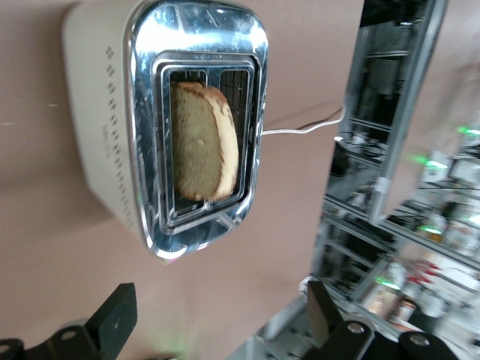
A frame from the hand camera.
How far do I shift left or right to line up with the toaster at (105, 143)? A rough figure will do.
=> 0.12 m to the left.
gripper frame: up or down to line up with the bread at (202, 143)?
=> Up.
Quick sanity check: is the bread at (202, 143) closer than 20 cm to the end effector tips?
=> Yes.
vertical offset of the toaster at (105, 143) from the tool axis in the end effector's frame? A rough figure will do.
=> 0.08 m up.
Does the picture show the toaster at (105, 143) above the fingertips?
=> Yes.
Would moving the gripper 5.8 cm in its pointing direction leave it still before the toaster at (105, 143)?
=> Yes.
